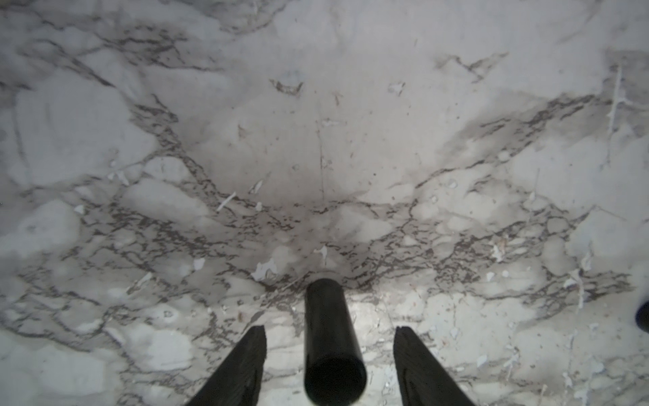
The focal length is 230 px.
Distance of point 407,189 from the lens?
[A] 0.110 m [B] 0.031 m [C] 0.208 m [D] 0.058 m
[A] 0.110 m
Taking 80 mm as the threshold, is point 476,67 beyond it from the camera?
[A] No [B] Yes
[B] Yes
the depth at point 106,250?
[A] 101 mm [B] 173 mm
[A] 101 mm
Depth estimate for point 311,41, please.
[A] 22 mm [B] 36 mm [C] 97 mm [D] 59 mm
[C] 97 mm
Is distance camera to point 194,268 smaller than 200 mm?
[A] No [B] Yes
[B] Yes
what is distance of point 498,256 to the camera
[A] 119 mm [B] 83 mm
[A] 119 mm
